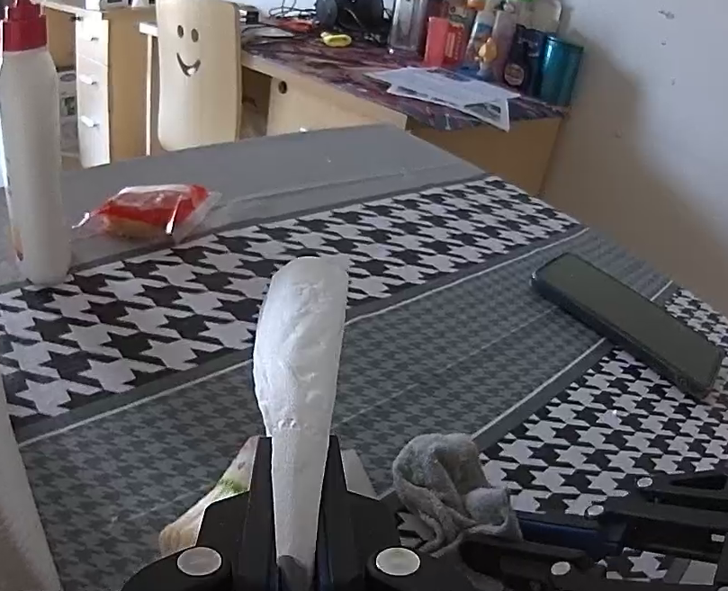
Q: How far does the camera sit from point column 384, row 423 in cm? Number only.
A: 27.3
Q: I'm wondering how far point column 639, row 303 is from point column 362, row 355. Use cm. Number only.
A: 24.1
Q: Point column 362, row 355 is how far from the camera in cm? Number only.
A: 31.1
